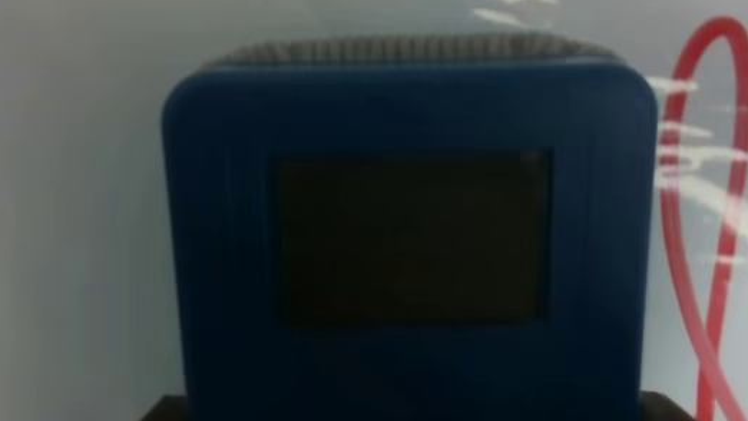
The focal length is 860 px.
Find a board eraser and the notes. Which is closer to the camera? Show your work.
Board eraser: pixel (411, 305), depth ≈ 10.7 cm
Notes: pixel (722, 278), depth ≈ 13.9 cm
Comparison: 10.7 < 13.9
Closer: board eraser
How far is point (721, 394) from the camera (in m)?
0.144
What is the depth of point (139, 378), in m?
0.145
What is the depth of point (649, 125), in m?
0.103
